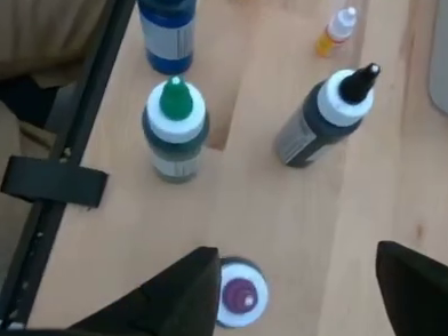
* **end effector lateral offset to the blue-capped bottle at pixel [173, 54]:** left by 2.8 inches
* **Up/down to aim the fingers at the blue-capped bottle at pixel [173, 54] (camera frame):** up
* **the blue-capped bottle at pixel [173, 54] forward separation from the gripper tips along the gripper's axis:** 6.5 inches
